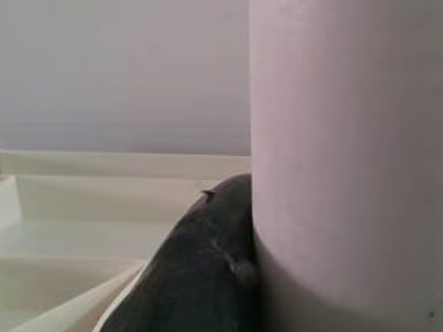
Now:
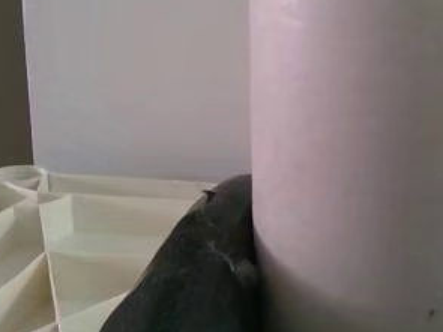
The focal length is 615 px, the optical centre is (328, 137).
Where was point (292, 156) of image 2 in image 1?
moved
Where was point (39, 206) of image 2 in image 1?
out of view
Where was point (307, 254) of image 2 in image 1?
moved
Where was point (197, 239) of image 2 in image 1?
on the gripper
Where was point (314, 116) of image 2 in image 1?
moved
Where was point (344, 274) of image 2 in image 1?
moved
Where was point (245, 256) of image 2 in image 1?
on the gripper
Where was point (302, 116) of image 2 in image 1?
moved
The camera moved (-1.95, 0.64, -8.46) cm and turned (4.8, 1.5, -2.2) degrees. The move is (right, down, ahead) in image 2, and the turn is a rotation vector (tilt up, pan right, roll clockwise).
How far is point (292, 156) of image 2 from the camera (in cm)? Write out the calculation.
In image 1: it moved, so can't triangulate
Estimated depth ≈ 6.6 cm
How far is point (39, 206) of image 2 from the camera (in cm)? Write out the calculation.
In image 1: out of view, so can't triangulate
Estimated depth ≈ 48.7 cm
